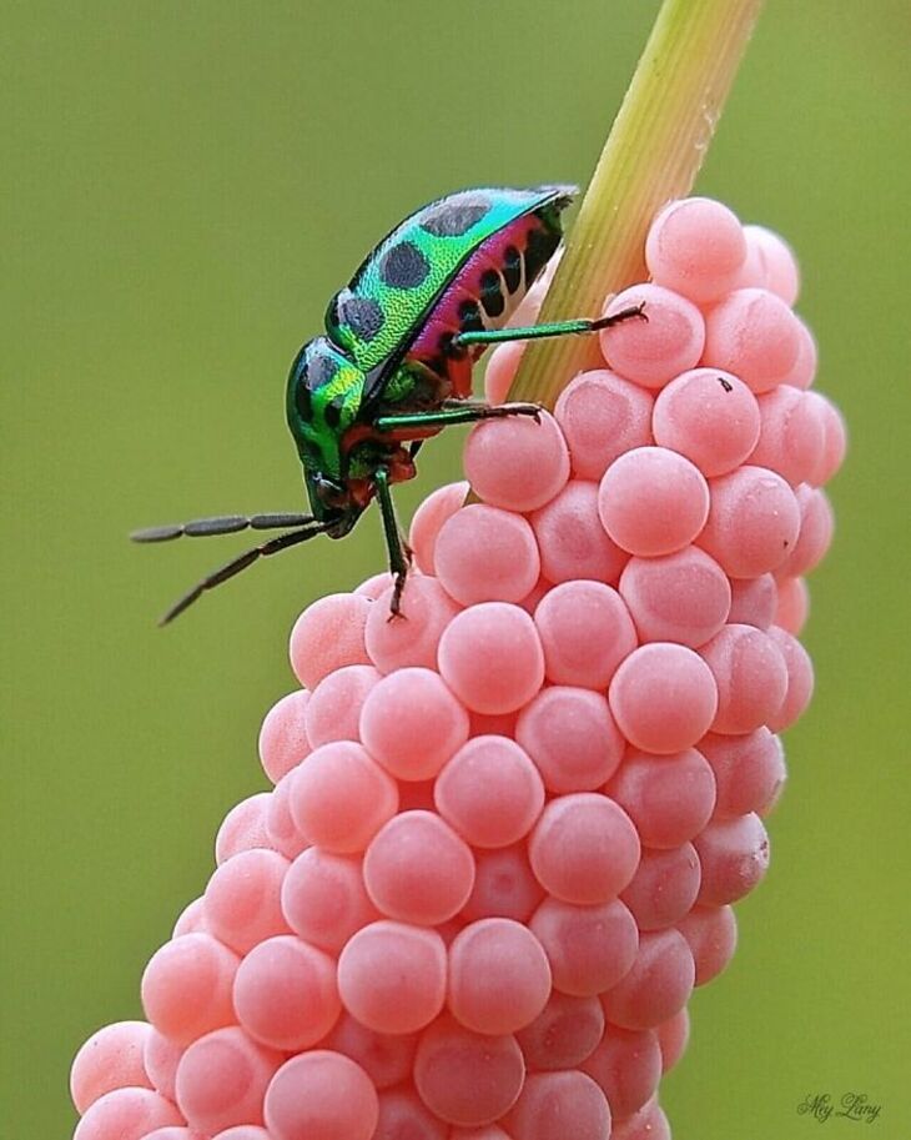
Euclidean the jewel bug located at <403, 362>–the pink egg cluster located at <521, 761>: 14 millimeters
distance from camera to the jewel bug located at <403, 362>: 81 millimeters
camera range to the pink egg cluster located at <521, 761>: 72 millimeters
